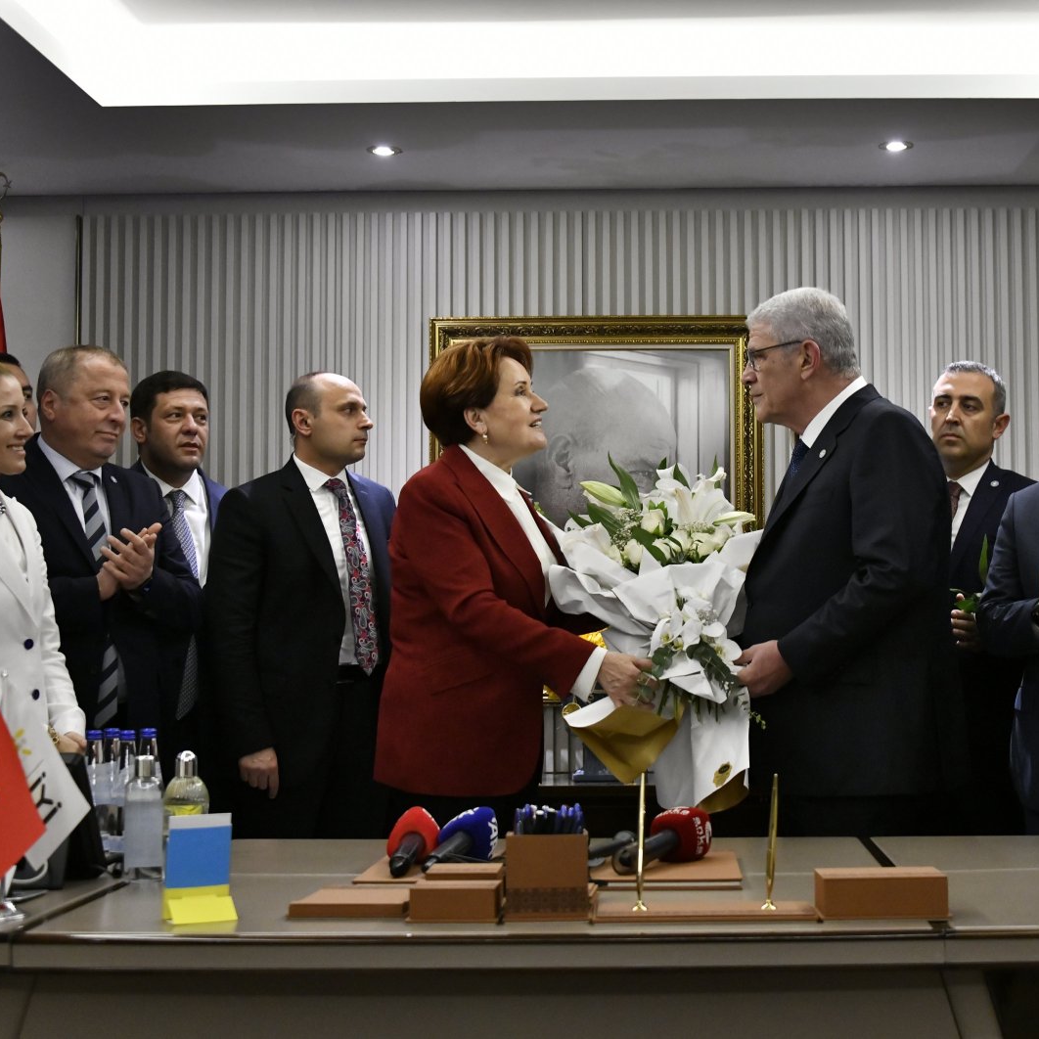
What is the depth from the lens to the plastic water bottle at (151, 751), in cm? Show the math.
Edges: (150, 727), (156, 778)
Physical size parallel to the image plane ≈ 9.3 cm
Size in the image = √((156 − 150)² + (778 − 727)²) = 51 px
Focal length ≈ 1320 px
Distance from the camera = focal length × physical size / size in the image = 1320 × 9.3 / 51 = 240.7 cm
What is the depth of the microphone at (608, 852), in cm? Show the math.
Edges: (587, 859), (635, 835)
Physical size parallel to the image plane ≈ 9.4 cm
Size in the image = √((635 − 587)² + (859 − 835)²) = 54 px
Distance from the camera = focal length × physical size / size in the image = 1320 × 9.4 / 54 = 229.8 cm
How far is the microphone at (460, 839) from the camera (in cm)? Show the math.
Edges: (423, 861), (494, 849)
Physical size parallel to the image plane ≈ 12.9 cm
Size in the image = √((494 − 423)² + (861 − 849)²) = 72 px
Distance from the camera = focal length × physical size / size in the image = 1320 × 12.9 / 72 = 236.5 cm
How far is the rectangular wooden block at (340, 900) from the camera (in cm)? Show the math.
Edges: (289, 904), (408, 904)
Physical size parallel to the image plane ≈ 17.7 cm
Size in the image = 408 − 289 = 119 px
Distance from the camera = focal length × physical size / size in the image = 1320 × 17.7 / 119 = 196.3 cm
